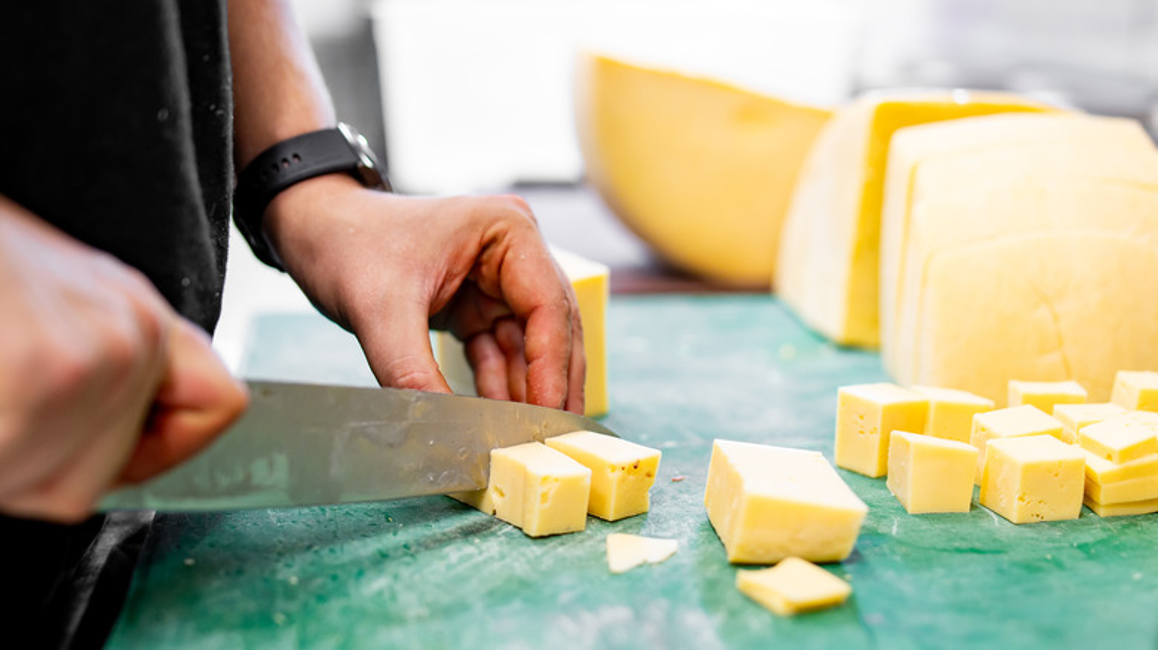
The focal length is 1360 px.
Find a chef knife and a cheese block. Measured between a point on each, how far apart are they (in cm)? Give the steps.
Chef knife: pixel (349, 448), depth ≈ 48.4 cm
Cheese block: pixel (852, 207), depth ≈ 75.9 cm
Gap across the image ≈ 25.8 cm
Depth gap = 75.9 − 48.4 = 27.5 cm
Distance = √(gap across the image² + depth gap²) = √(25.8² + 27.5²) = 37.7 cm
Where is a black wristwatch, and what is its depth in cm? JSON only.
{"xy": [297, 171], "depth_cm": 56.2}
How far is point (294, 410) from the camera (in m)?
0.467
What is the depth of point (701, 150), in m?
0.907
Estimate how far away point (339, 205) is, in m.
0.555
